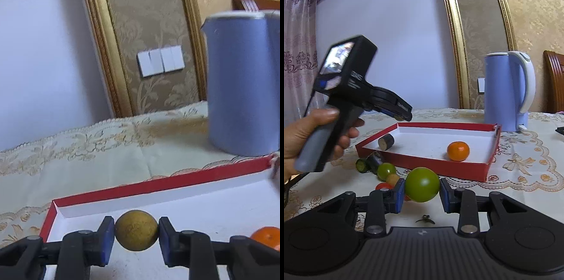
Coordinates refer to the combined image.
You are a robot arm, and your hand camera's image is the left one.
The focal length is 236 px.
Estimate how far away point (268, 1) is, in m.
0.794
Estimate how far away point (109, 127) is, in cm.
58.7
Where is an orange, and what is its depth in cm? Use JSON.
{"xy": [271, 238], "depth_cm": 18.6}
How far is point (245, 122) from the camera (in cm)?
33.7
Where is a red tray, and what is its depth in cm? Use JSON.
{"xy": [160, 184], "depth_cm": 30.2}
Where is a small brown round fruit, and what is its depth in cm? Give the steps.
Position in the image: (136, 230)
Edges: (135, 209), (137, 251)
Span in the image = sqrt((137 - 135)^2 + (251 - 209)^2) = 42 px
Physical span: about 2.5 cm
Depth = focal length * physical span / span in the image = 236 * 2.5 / 42 = 14.0 cm
